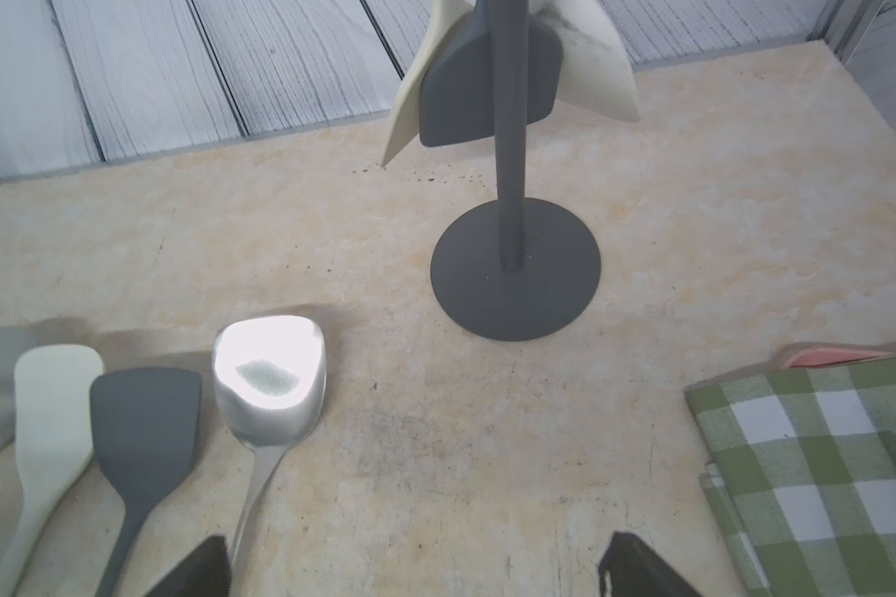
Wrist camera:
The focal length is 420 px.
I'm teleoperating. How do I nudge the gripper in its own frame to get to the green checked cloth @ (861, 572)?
The fingertips will meet the green checked cloth @ (861, 572) after a gripper-frame move of 21.2 cm right, 10.9 cm down and 6.6 cm forward.
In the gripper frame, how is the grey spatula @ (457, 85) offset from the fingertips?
The TCP reaches the grey spatula @ (457, 85) after a tool-frame translation of 1.7 cm right, 8.7 cm up and 19.2 cm forward.
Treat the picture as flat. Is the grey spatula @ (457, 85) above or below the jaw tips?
The grey spatula @ (457, 85) appears above the jaw tips in the picture.
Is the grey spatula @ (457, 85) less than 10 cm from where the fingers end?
no
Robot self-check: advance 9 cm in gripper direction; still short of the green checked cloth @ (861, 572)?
no
